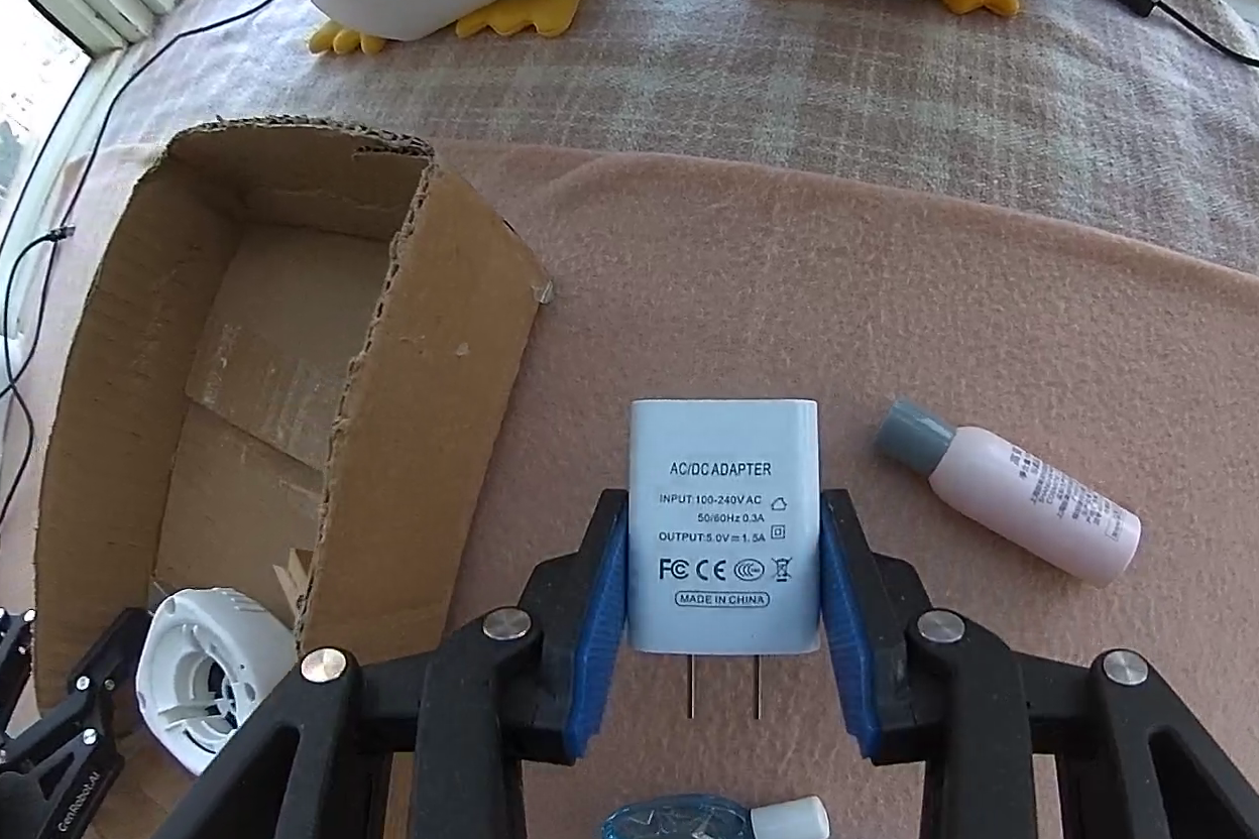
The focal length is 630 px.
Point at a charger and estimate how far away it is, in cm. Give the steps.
Position in the image: (721, 476)
Edge pixels: (628, 527), (818, 527)
Size in the image = 818 - 628 = 190 px
Real size: about 3.3 cm
Depth = focal length * real size / size in the image = 630 * 3.3 / 190 = 10.9 cm
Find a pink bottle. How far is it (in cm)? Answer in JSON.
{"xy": [985, 476], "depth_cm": 13.0}
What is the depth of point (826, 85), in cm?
18.9
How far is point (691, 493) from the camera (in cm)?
10.5
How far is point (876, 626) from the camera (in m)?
0.08
